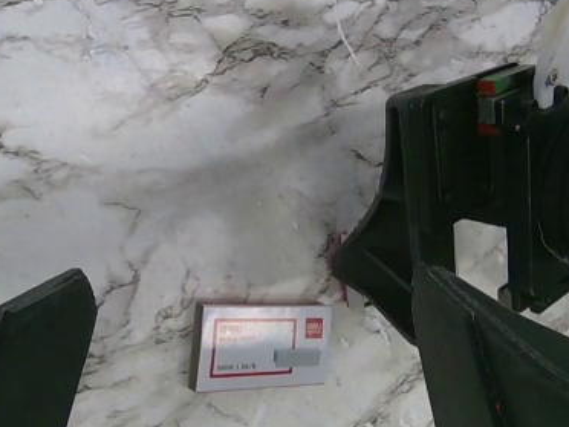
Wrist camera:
The gap from the gripper tips to the marble is around 6.6in.
